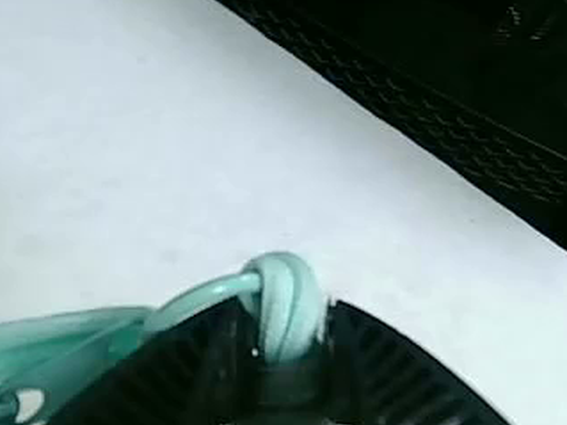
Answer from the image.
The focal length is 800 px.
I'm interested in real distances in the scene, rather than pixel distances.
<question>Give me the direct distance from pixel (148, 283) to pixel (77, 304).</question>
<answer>0.035m</answer>
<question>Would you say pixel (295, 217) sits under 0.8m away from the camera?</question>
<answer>yes</answer>
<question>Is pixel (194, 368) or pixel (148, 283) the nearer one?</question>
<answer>pixel (194, 368)</answer>
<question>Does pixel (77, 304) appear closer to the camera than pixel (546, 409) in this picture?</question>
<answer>yes</answer>
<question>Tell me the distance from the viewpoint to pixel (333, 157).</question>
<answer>0.474m</answer>
